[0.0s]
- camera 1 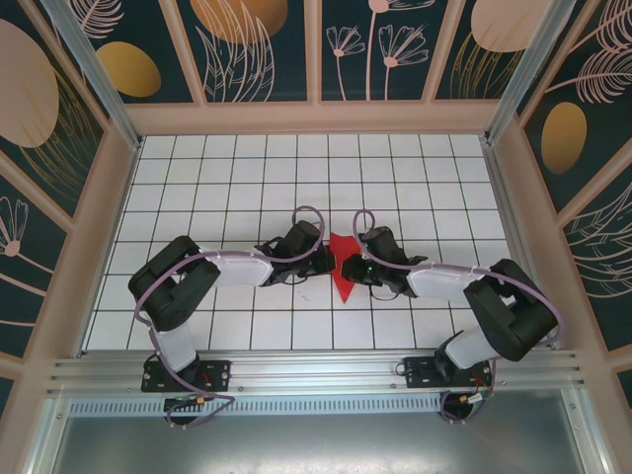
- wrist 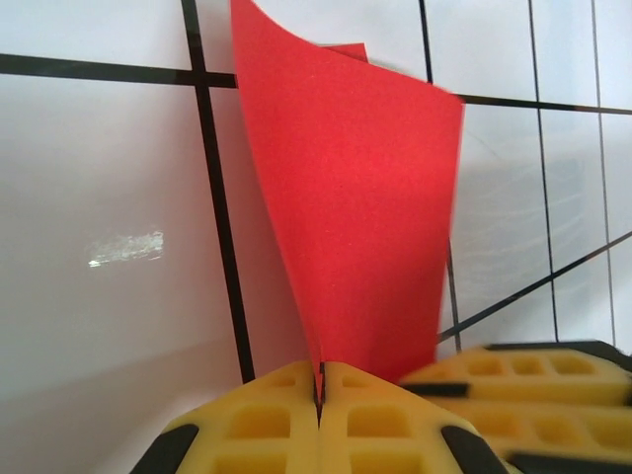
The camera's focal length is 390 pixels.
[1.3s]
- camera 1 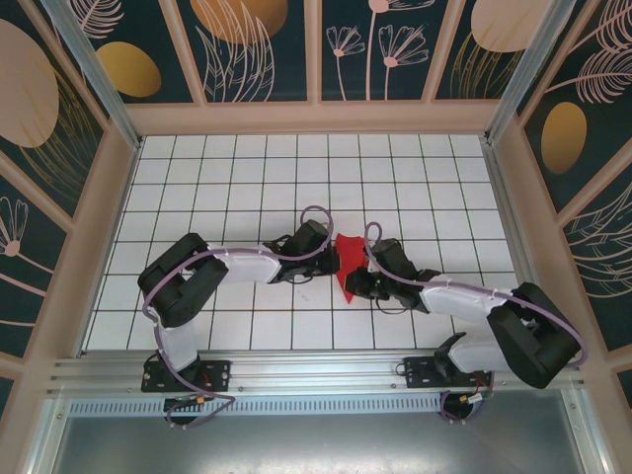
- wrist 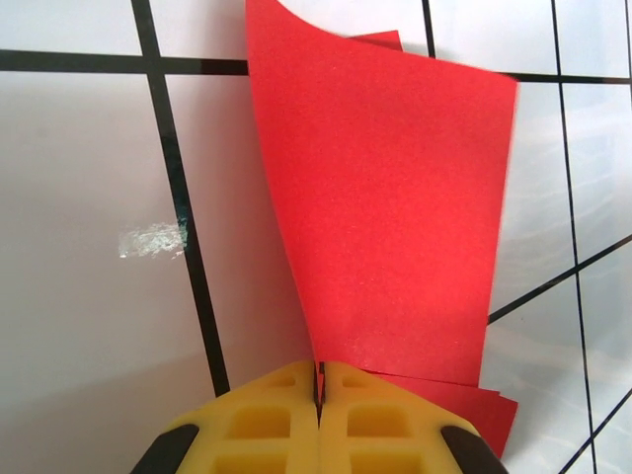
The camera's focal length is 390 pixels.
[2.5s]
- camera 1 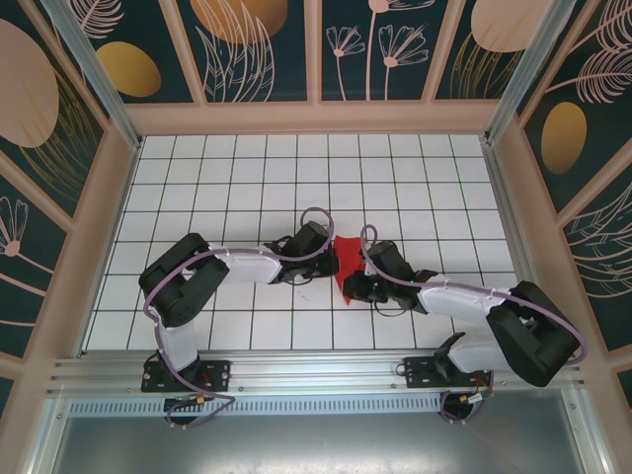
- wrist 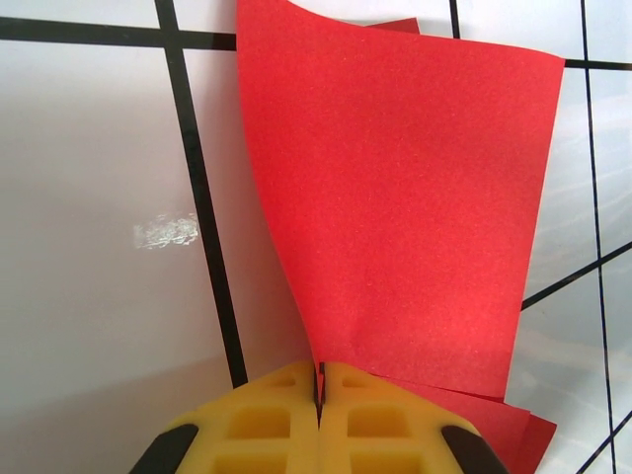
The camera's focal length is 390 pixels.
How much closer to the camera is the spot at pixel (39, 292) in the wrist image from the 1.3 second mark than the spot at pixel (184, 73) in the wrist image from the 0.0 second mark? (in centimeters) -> 2.2 cm.
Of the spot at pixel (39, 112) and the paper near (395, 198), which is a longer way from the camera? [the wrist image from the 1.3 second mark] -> The paper near (395, 198).
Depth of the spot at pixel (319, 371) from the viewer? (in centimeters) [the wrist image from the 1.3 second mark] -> 8.5 cm.
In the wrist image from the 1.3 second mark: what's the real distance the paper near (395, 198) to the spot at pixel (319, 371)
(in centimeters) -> 6.4 cm.
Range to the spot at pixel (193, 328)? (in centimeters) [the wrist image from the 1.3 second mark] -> 9.4 cm.
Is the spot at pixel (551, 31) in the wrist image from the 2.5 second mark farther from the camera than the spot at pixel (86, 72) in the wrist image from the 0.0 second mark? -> Yes.
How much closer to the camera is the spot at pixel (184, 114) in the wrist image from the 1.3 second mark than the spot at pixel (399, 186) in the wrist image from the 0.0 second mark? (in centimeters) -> 4.7 cm.
